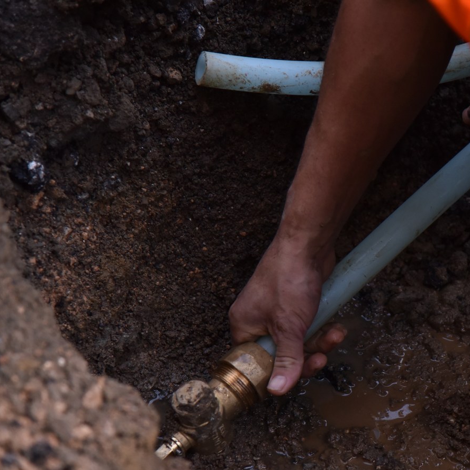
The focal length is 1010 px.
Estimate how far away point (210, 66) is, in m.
1.066
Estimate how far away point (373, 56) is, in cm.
94.1
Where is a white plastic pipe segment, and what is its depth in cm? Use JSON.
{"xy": [299, 71], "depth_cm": 110.2}
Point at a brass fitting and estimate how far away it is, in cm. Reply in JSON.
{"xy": [219, 400], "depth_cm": 97.6}
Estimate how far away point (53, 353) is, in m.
0.754
